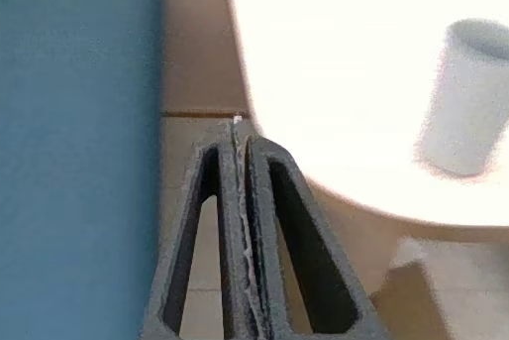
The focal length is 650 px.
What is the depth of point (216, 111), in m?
1.87
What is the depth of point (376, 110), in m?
0.61
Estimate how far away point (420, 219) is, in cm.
49.6
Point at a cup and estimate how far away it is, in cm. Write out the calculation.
Location: (476, 81)
Opposite edges: (442, 170), (502, 25)
Apparent span = √((502 - 442)² + (170 - 25)²) = 157 px
Physical span ≈ 12.5 cm
Depth = focal length × physical span / apparent span = 650 × 12.5 / 157 = 51.8 cm
